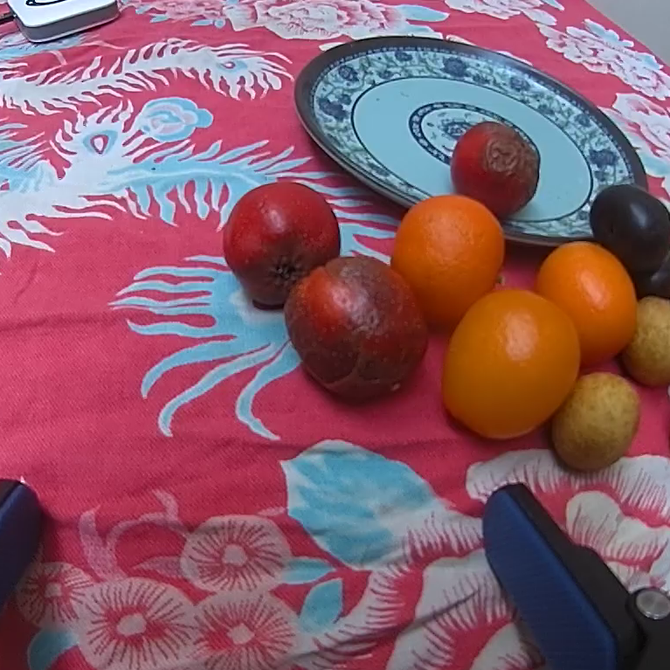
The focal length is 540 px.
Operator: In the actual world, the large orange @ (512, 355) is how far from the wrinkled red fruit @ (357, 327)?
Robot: ~3.5 cm.
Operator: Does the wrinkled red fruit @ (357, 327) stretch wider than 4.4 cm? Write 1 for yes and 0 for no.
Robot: 0
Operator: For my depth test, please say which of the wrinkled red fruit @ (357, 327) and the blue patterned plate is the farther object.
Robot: The blue patterned plate.
